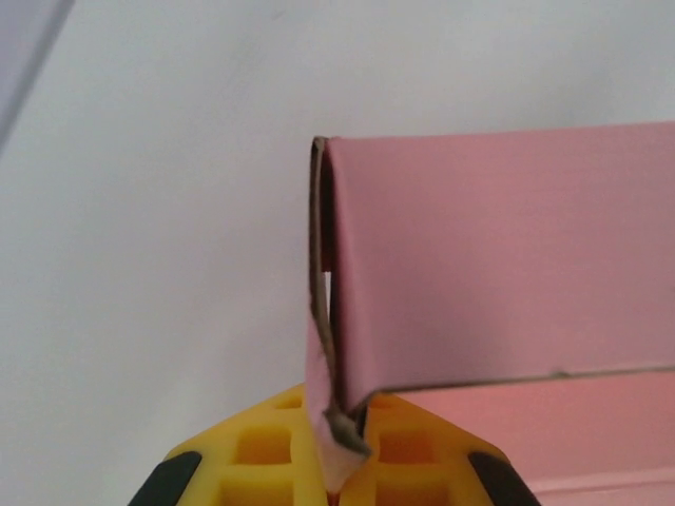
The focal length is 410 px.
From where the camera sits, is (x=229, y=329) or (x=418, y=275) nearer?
(x=418, y=275)

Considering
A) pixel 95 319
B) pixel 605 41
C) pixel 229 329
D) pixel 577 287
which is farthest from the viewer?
pixel 95 319

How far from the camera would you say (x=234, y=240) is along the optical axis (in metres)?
0.268

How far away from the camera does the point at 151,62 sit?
296 millimetres

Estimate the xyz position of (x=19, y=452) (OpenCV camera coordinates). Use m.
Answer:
(-0.242, 0.154, 0.315)

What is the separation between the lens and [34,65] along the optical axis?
0.333m

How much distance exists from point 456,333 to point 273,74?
0.252m

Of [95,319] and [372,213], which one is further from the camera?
[95,319]

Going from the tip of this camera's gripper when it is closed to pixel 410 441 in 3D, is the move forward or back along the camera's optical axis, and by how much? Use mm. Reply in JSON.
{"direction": "back", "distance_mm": 22}

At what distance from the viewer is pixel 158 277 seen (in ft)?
0.933

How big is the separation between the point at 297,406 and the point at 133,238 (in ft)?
0.838

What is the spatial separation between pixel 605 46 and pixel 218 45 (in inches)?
9.07

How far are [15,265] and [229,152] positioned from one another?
0.208m

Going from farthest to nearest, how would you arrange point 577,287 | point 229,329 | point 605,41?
1. point 229,329
2. point 605,41
3. point 577,287

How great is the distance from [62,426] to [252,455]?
12.36 inches

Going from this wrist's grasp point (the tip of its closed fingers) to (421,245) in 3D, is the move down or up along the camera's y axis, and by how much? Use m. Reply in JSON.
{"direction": "up", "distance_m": 0.036}

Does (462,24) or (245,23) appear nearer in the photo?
(462,24)

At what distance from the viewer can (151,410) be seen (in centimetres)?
28.1

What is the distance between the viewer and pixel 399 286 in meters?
0.056

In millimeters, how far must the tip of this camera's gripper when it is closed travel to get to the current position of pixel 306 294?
159

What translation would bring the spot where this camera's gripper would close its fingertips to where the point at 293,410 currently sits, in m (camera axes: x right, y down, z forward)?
(-0.009, -0.005, -0.016)

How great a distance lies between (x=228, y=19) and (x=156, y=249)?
0.164m

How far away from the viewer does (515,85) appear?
0.220m

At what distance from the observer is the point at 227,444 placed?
0.215 feet

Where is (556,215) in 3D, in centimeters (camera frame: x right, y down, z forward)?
(3.2, -0.5, 5.9)

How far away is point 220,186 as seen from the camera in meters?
0.273

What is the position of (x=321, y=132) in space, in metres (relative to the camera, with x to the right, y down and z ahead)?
(-0.008, -0.074, 0.253)
